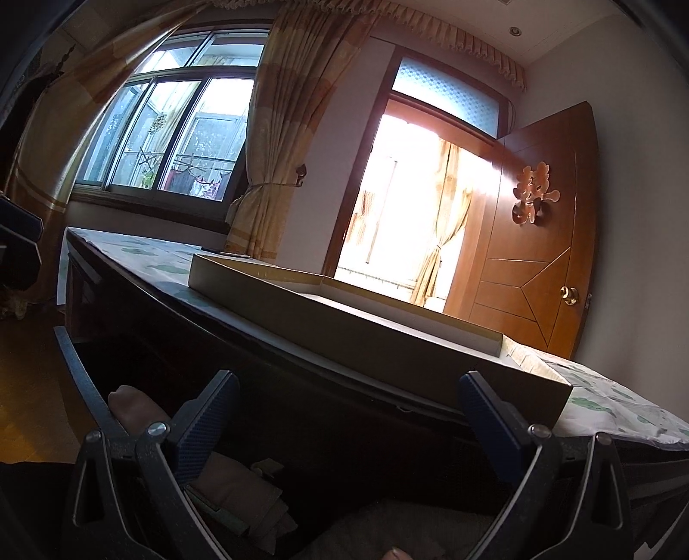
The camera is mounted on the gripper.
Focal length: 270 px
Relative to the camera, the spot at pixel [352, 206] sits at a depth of 126.0 centimetres.
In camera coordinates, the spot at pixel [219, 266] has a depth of 18.4 centimetres.
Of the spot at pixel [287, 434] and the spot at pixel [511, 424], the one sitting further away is the spot at pixel [287, 434].
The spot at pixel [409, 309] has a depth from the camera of 37.4 centimetres.
